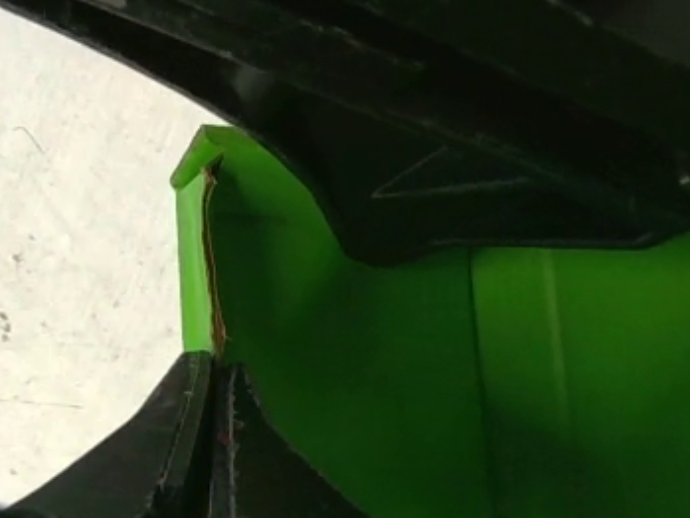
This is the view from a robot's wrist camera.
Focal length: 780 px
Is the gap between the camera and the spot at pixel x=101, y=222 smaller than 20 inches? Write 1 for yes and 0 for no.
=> 1
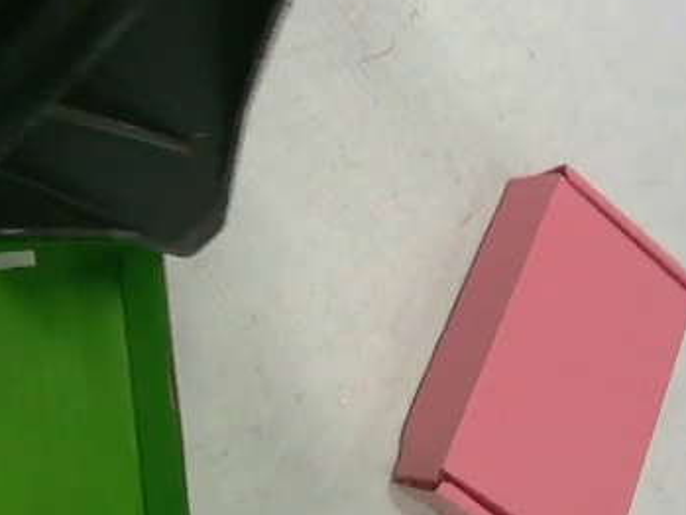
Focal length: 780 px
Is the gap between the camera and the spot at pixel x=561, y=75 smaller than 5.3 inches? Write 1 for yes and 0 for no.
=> 0
